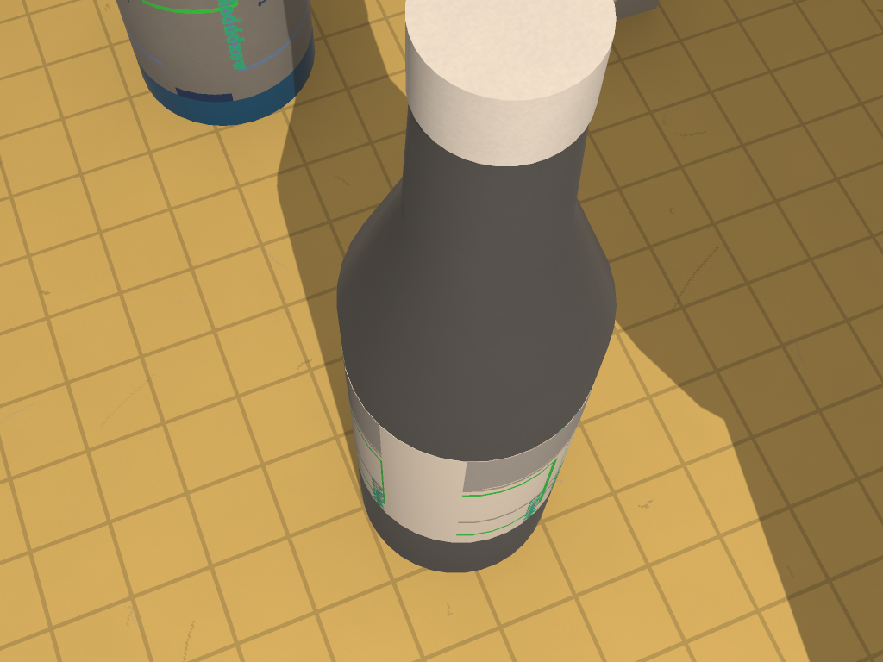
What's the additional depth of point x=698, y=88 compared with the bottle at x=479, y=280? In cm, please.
The depth of point x=698, y=88 minus the depth of the bottle at x=479, y=280 comes out to 23.2 cm.
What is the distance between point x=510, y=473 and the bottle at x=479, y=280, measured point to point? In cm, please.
From point x=510, y=473 to the bottle at x=479, y=280 it is 7.8 cm.
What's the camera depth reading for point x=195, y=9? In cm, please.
In camera coordinates, point x=195, y=9 has a depth of 37.1 cm.
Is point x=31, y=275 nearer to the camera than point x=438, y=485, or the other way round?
Checking point x=438, y=485 against point x=31, y=275, the one with less depth is point x=438, y=485.
